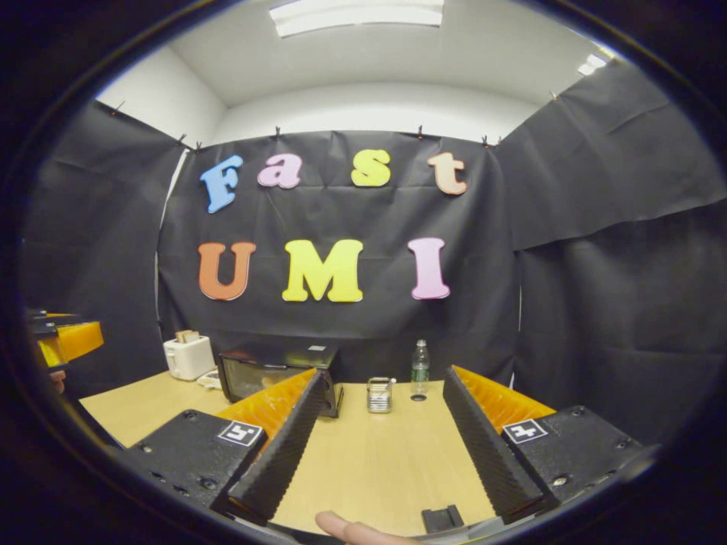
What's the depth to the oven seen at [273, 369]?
Approximately 0.570 meters.

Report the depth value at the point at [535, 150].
Approximately 0.795 meters.

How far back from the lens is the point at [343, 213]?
Approximately 1.114 meters.

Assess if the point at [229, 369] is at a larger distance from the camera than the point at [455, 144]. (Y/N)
N.

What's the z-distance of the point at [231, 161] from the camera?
Approximately 1.039 meters.

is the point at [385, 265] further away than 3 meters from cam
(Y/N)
N.

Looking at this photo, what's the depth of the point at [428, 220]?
Approximately 1.112 meters.

